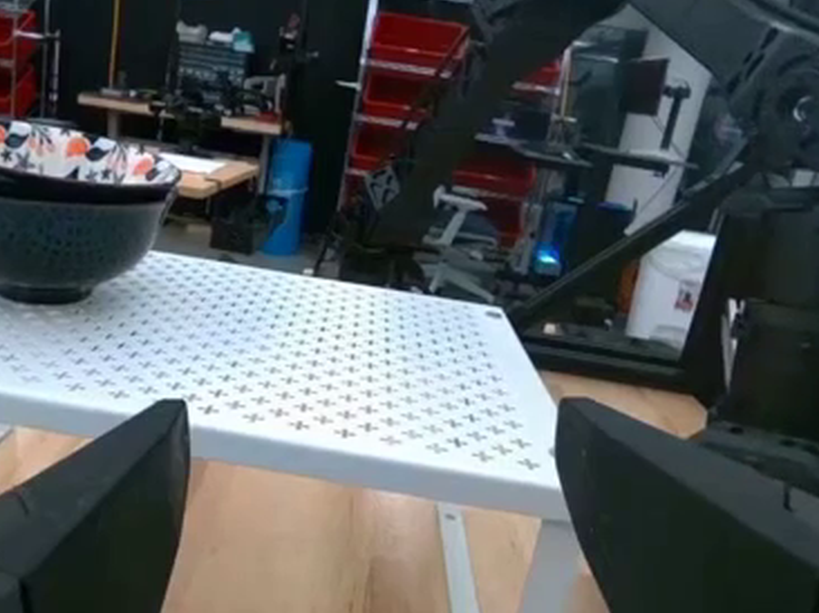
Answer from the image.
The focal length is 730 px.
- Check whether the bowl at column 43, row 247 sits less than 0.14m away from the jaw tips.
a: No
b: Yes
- a
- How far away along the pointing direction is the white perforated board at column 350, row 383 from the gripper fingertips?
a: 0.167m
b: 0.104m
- a
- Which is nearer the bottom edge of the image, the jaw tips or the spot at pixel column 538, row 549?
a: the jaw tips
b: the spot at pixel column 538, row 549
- b
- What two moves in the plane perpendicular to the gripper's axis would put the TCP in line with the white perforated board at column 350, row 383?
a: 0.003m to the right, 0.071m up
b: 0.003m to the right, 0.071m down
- b
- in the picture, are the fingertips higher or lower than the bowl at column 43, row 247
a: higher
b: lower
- b
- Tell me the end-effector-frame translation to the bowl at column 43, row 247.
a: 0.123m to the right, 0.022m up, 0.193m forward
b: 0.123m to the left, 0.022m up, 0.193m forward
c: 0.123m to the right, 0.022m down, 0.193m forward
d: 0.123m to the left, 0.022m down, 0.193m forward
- d
